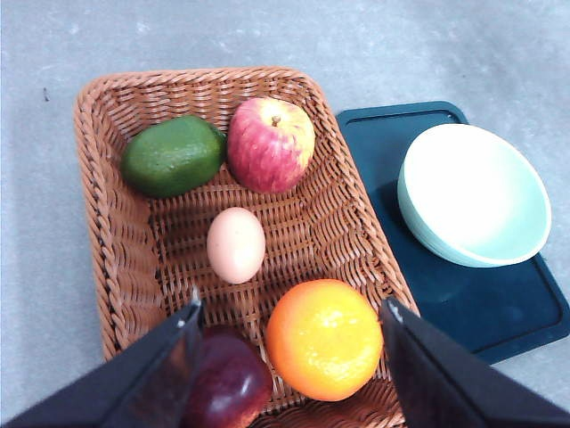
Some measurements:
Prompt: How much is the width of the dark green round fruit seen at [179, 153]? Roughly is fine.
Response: 2 inches

